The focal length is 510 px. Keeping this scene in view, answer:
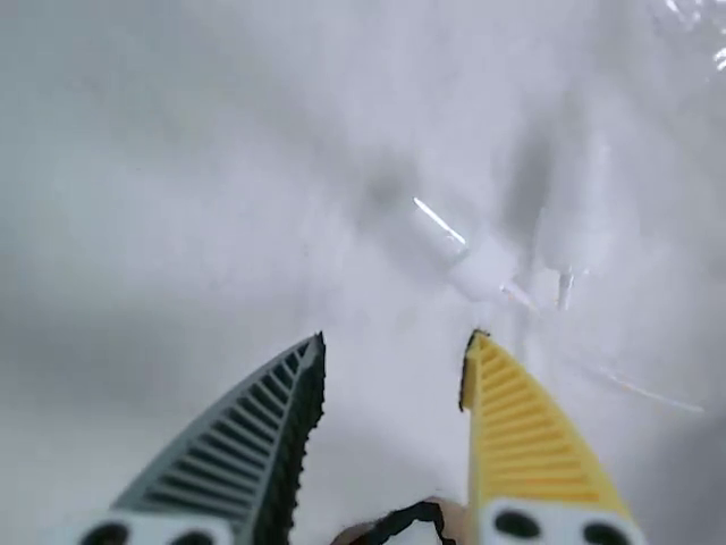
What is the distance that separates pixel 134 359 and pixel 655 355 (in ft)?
0.643

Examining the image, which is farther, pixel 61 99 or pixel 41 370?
pixel 41 370

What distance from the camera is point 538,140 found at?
0.517 feet

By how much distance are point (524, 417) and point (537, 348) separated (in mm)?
97

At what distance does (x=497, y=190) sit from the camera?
0.539 ft

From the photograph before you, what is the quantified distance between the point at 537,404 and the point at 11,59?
6.60 inches

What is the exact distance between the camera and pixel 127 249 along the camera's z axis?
0.173 m

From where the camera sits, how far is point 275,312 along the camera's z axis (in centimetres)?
18.4

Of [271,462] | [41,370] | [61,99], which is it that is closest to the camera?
[271,462]

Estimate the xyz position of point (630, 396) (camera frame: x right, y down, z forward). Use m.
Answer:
(0.105, 0.047, 0.203)

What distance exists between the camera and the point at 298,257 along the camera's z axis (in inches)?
6.87

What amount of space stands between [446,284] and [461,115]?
5.7 centimetres

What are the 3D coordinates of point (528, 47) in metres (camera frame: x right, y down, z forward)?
(0.046, -0.065, 0.146)

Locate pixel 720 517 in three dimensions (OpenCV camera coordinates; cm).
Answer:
(16.6, 11.2, 23.6)

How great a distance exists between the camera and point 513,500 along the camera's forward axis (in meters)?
0.080

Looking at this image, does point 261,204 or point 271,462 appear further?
point 261,204

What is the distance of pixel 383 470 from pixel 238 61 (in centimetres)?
16.7

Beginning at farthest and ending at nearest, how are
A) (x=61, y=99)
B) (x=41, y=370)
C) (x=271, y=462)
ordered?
(x=41, y=370) → (x=61, y=99) → (x=271, y=462)

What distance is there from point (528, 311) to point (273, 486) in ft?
0.409

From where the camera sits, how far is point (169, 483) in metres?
0.084

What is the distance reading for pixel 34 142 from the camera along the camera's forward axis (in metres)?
0.157

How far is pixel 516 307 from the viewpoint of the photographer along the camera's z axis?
184 millimetres

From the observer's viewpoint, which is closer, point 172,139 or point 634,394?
point 172,139
